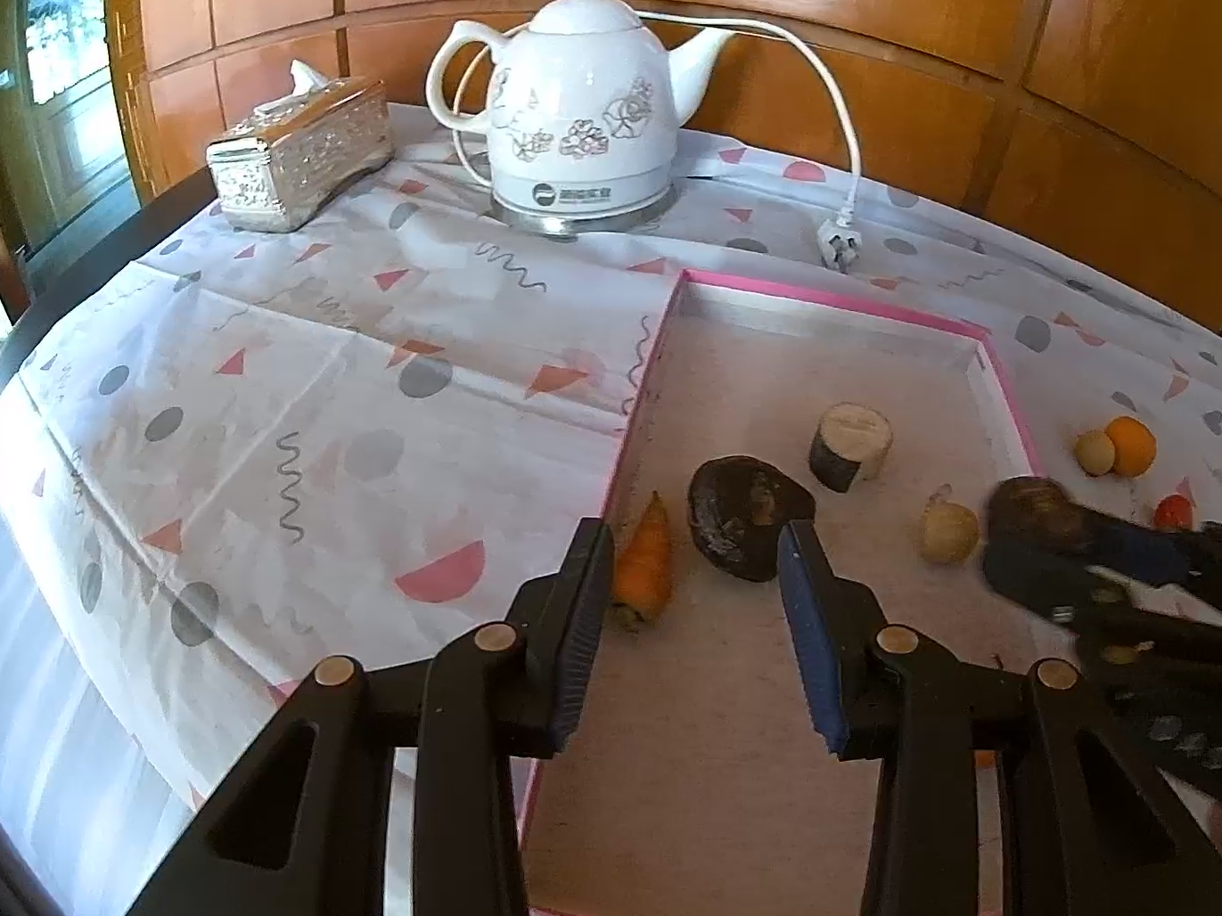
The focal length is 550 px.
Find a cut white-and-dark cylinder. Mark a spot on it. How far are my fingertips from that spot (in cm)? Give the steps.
Where the fingertips would meet: at (690, 529), depth ~ 13.1 cm
Cut white-and-dark cylinder: at (851, 447), depth ~ 21.9 cm
Ahead = object depth - fingertip depth = 21.9 - 13.1 = 8.8 cm
Right of the fingertips ~ 6.6 cm
Down from the fingertips ~ -1.0 cm
Distance = sqrt(ahead**2 + right**2 + down**2) = sqrt(8.8**2 + 6.6**2 + (-1.0)**2) = 11.0 cm
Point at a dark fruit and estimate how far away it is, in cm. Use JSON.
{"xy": [747, 512], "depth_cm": 18.7}
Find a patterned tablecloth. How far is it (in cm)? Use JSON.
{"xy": [297, 392], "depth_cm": 24.0}
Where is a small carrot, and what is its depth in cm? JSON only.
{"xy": [646, 557], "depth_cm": 17.9}
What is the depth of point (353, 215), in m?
0.39
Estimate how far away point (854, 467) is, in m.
0.22
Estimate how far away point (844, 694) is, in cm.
6.7
